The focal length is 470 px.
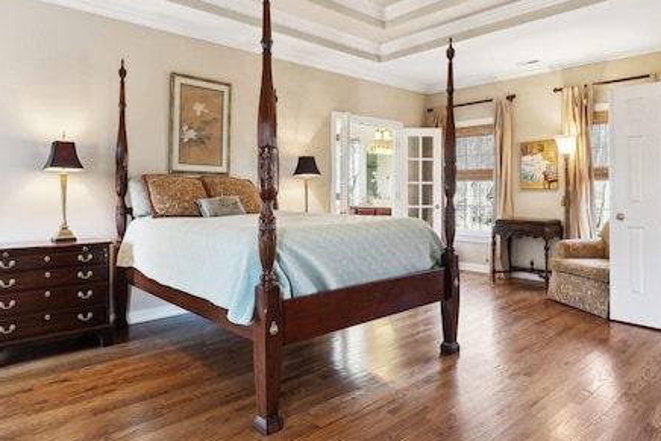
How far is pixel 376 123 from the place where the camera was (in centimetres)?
607

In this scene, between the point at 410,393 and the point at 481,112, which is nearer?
the point at 410,393

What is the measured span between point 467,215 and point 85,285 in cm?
490

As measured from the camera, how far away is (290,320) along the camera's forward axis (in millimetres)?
2375

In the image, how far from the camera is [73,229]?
376 centimetres

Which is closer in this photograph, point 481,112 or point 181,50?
point 181,50

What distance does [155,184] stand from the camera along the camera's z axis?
380cm

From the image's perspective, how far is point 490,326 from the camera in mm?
3901

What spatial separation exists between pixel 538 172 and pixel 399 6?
2.69 metres

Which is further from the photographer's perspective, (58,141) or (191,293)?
(58,141)

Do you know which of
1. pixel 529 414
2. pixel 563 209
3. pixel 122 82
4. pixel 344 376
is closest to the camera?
pixel 529 414

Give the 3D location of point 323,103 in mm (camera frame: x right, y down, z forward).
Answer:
(-80, -1385, 5425)

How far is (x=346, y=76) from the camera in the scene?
566cm

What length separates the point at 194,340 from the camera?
3.63 m

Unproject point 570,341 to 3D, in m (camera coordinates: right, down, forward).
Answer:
(1.80, 0.90, 3.52)

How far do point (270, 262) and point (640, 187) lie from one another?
3.41 meters

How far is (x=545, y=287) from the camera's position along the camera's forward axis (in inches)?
215

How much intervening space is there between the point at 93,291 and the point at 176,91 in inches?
73.7

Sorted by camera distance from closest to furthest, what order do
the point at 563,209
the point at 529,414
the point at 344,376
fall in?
1. the point at 529,414
2. the point at 344,376
3. the point at 563,209

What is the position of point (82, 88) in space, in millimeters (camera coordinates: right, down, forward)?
(-1992, -1065, 3710)

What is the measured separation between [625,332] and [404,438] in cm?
259

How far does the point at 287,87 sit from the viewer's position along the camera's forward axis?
5.07 metres

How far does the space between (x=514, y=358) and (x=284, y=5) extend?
11.7 feet
